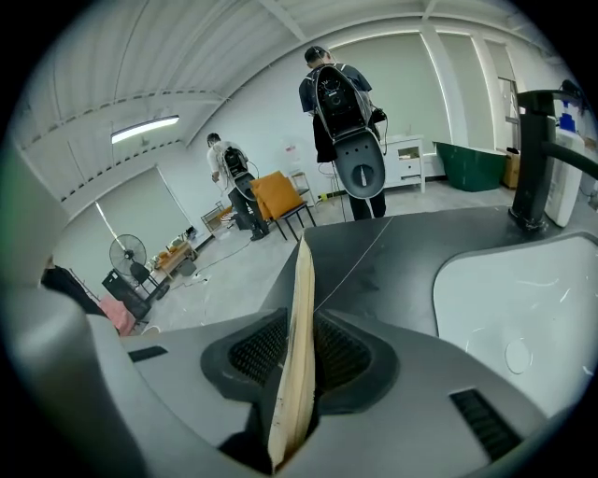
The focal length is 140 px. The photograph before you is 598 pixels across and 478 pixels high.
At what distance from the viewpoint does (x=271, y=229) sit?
2.507m

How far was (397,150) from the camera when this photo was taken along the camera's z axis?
1.448 metres

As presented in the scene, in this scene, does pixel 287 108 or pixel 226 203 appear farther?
pixel 226 203

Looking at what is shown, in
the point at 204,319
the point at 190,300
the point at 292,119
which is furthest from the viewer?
the point at 292,119

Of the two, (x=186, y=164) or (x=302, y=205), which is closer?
(x=302, y=205)

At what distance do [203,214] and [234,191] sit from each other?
2358 millimetres

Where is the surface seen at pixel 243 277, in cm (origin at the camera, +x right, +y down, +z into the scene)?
(-71.1, 47.0, 161.0)

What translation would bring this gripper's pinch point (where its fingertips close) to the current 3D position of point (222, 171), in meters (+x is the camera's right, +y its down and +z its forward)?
(-1.104, -1.012, 1.612)

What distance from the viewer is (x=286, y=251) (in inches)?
68.82

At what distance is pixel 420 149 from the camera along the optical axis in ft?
4.292

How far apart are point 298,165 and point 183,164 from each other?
3262 mm

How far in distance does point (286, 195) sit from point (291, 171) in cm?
116.8

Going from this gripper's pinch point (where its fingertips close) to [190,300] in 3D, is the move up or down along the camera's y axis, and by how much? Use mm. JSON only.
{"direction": "down", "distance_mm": 814}

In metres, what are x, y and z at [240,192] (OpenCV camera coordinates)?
(-0.922, -0.702, 1.968)

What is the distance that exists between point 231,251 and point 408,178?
304.5 centimetres

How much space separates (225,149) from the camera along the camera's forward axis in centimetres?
162.1

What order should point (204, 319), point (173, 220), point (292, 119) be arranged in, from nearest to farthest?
1. point (204, 319)
2. point (292, 119)
3. point (173, 220)

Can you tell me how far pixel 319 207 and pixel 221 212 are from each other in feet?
8.822

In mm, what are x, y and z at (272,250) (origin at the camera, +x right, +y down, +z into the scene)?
(-398, 155, 1878)

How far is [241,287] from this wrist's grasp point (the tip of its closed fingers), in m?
1.605

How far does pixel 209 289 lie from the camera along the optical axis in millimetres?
1648

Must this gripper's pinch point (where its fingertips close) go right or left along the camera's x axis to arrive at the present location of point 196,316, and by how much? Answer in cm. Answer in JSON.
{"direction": "left", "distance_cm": 122.0}

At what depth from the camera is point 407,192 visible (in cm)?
177.1

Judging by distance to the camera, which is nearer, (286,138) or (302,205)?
(302,205)

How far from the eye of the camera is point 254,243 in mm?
2285

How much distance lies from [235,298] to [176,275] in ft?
7.900

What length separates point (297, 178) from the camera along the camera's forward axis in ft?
7.307
